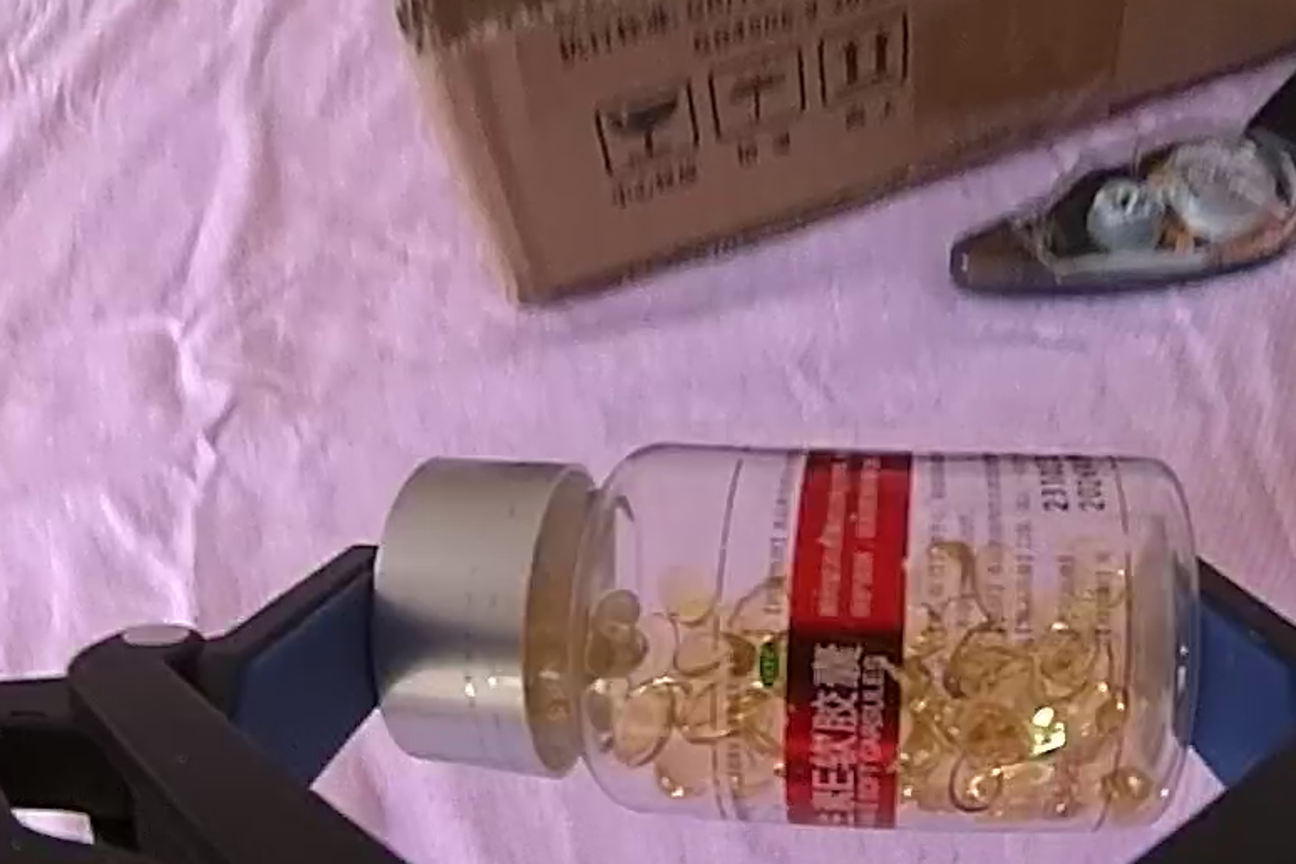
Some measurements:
What width must the gripper clear to close on the pill bottle at column 873, row 633?
1: 4 cm
2: 6 cm
-> 1
Based on this photo, what's the distance between the pink sheet at column 153, row 215 and the cardboard box at column 956, row 81?
1: 21 cm
2: 37 cm
-> 1
From where this photo was taken, how far away is the cardboard box at column 956, row 81?
1: 9 cm
2: 27 cm
3: 48 cm
4: 15 cm
-> 2
